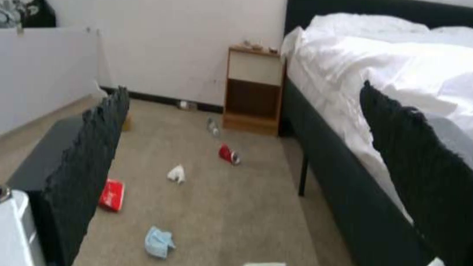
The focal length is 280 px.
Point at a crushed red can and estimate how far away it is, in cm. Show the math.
Pixel: (232, 156)
Edges: (220, 148), (239, 163)
Apparent span = √((239 - 220)² + (163 - 148)²) = 24 px
Real span ≈ 12.6 cm
Depth = focal length × real span / apparent span = 280 × 12.6 / 24 = 147.0 cm
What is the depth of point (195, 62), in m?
2.272
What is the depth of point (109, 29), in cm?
230.3
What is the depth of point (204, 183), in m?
1.293
